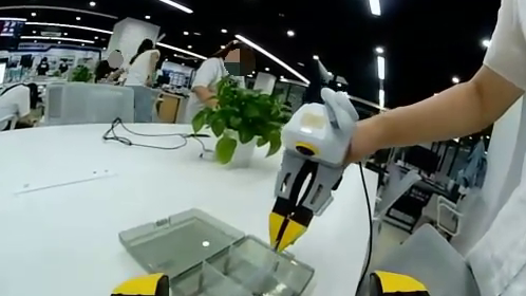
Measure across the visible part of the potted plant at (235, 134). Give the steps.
Real size ≈ 26.6 cm
Edges: (224, 162), (254, 90)
Apparent size = √((254 − 224)² + (162 − 90)²) = 78 px
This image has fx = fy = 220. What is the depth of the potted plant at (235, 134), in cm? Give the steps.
Depth = focal length × real size / apparent size = 220 × 26.6 / 78 = 75.0 cm
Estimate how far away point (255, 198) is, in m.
0.59
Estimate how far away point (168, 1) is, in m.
2.87
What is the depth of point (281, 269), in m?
0.31
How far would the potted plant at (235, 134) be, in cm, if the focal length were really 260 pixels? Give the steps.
Depth = focal length × real size / apparent size = 260 × 26.6 / 78 = 88.7 cm
